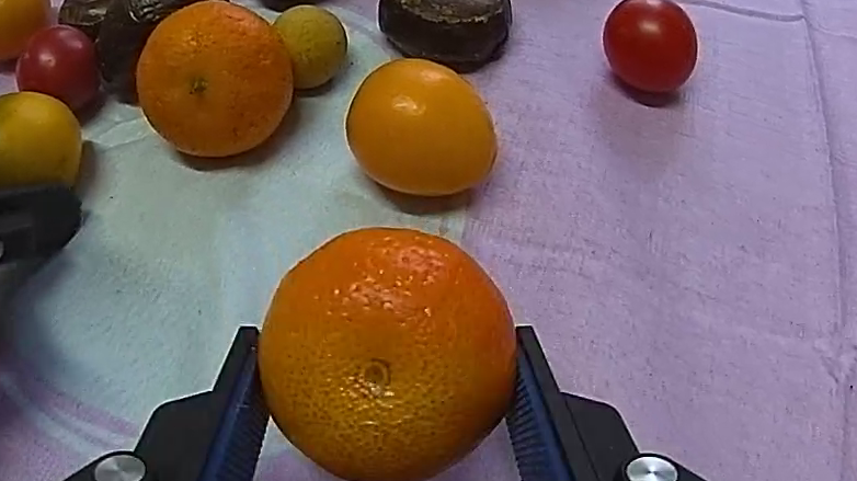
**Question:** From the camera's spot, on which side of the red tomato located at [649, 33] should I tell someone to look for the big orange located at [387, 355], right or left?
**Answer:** left

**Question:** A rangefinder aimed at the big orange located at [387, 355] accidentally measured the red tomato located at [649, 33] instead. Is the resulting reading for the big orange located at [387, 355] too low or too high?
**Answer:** too high

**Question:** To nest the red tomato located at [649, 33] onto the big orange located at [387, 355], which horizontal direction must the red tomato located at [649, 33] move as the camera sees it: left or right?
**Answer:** left

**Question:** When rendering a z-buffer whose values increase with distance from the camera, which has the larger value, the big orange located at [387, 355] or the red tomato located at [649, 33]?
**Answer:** the red tomato

